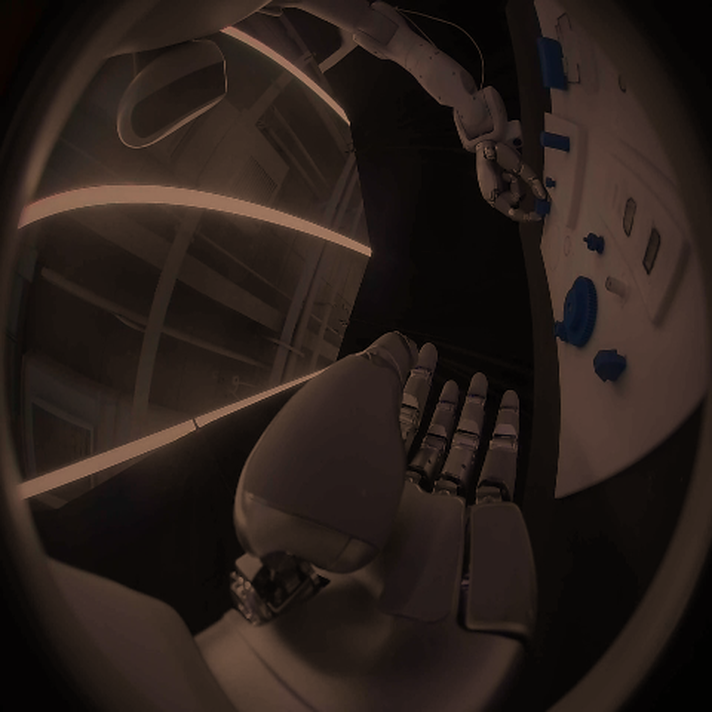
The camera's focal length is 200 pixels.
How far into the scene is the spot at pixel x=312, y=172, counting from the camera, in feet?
about 7.1 feet
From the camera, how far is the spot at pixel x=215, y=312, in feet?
about 5.8 feet
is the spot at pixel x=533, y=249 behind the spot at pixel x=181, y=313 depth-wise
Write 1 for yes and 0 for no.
0
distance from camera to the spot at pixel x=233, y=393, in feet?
about 6.5 feet
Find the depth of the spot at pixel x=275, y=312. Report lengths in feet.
about 7.3 feet
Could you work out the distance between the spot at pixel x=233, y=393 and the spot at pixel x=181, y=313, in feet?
about 2.9 feet
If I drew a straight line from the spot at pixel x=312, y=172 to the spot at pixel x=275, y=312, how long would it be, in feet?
about 5.0 feet
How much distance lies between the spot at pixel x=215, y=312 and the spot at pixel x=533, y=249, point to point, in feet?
about 7.8 feet
